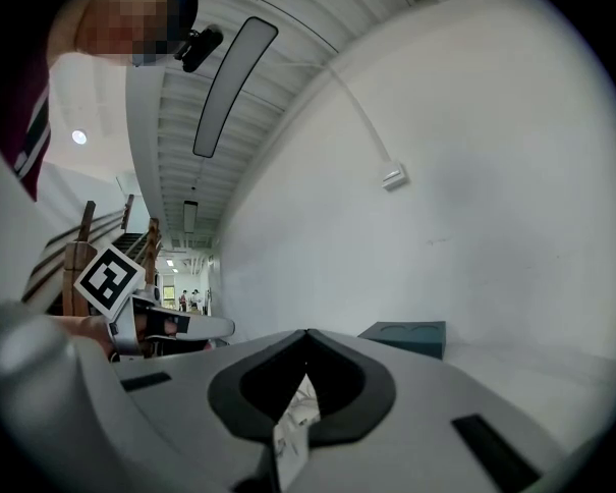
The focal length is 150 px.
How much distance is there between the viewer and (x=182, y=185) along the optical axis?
6.290 feet

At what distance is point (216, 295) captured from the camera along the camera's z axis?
2.717 metres

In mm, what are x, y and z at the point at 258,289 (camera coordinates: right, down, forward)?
(-445, 386, 1304)

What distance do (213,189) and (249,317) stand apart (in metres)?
2.061

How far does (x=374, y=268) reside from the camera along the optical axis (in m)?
0.554

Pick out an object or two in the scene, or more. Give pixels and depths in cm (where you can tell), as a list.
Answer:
- box (404,336): 33.7 cm
- paper tag (285,437)

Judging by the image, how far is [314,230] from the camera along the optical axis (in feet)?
2.678

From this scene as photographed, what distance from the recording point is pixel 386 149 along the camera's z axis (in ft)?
1.736

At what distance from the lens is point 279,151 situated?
121.4 centimetres

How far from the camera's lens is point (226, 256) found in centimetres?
223.1

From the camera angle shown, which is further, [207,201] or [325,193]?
[207,201]

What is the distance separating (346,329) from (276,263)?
664 millimetres

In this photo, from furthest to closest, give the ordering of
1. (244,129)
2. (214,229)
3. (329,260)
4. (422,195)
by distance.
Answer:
(214,229)
(244,129)
(329,260)
(422,195)

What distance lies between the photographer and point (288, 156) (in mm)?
1088

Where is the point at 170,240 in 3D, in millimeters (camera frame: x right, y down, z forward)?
(-3575, -168, 3205)

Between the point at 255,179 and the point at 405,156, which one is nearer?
the point at 405,156

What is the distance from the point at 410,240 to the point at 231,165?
222.8cm

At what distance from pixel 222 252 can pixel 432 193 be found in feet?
9.316
